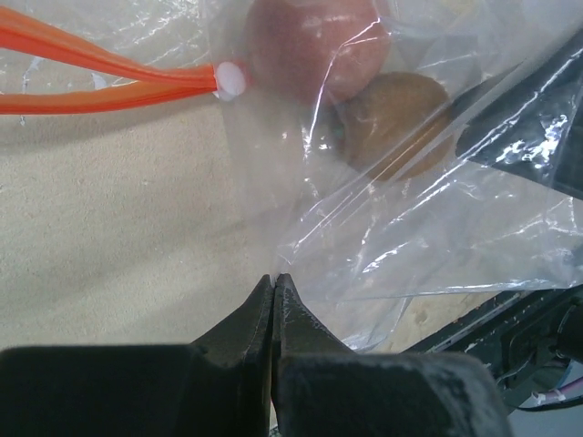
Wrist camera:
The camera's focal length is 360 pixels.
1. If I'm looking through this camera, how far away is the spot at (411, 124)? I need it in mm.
197 millimeters
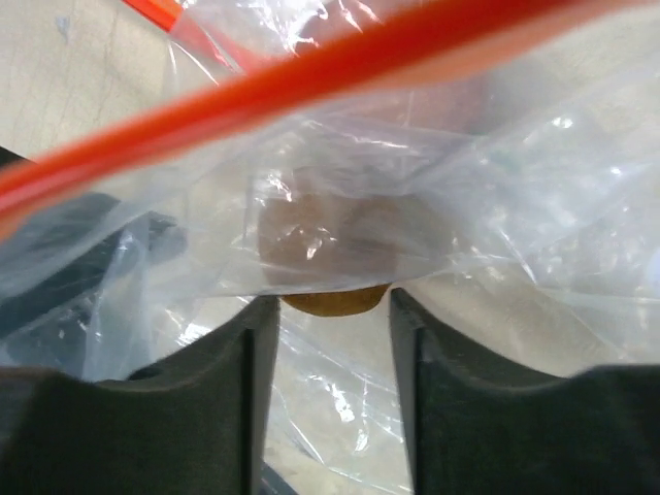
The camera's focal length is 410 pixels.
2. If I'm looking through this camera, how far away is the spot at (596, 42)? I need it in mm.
132 millimeters
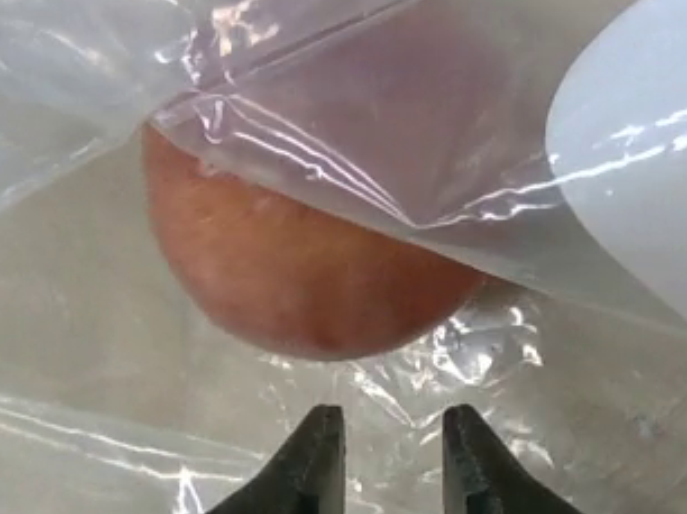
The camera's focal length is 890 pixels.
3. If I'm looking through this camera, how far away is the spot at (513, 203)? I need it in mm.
158 millimeters
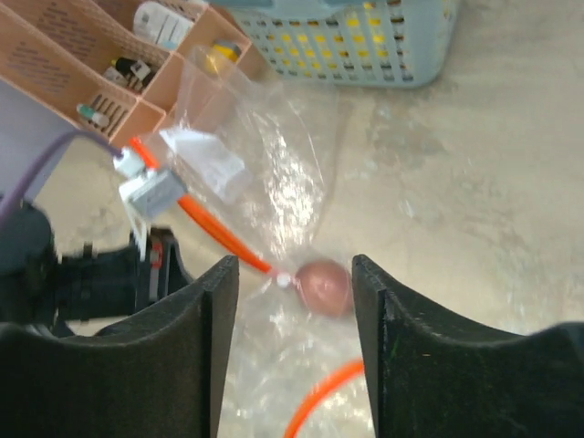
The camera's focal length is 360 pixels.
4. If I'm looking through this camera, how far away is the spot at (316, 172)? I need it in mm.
454 millimeters
